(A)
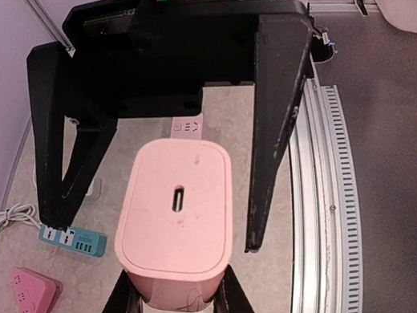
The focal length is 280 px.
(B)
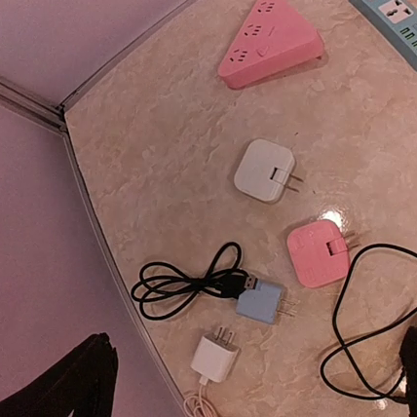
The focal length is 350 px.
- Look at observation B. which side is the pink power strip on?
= right
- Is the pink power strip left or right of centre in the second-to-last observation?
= left
